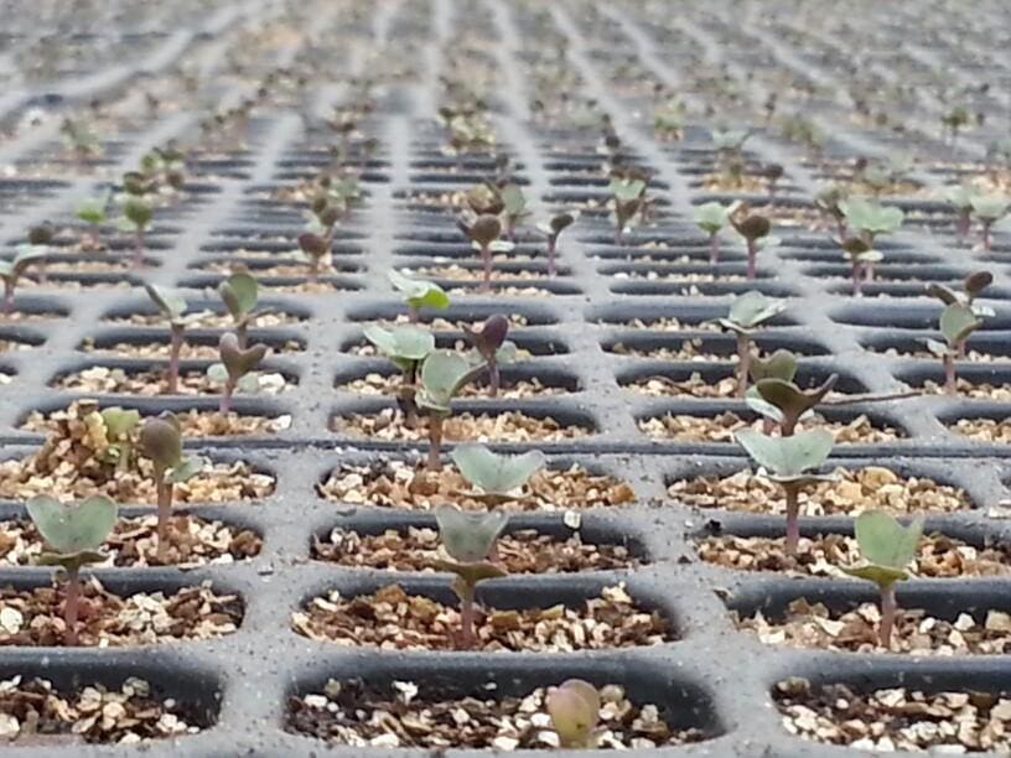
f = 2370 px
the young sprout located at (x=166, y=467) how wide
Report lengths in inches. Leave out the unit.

0.4

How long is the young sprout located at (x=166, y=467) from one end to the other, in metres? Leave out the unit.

0.034

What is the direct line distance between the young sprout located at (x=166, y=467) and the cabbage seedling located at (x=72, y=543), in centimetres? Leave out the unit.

5.1

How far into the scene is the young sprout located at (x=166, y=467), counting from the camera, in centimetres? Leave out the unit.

55.4

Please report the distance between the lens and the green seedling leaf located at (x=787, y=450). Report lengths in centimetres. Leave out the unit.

55.3

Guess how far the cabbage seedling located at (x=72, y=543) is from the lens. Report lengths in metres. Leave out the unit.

0.507

